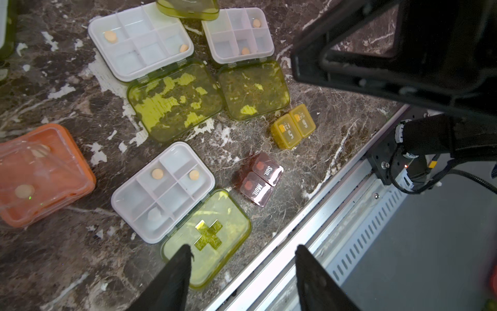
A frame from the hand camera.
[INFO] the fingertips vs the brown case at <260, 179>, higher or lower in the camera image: Lower
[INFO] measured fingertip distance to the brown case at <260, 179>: 12.7 cm
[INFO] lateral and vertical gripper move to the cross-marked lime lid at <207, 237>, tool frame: Left 4.3 cm; down 9.1 cm
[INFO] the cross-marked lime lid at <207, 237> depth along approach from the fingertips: 8.5 cm
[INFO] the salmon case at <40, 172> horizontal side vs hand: Left
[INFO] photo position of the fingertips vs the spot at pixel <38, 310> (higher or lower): Higher
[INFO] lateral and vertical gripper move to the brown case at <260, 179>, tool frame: Right 2.2 cm; down 3.6 cm
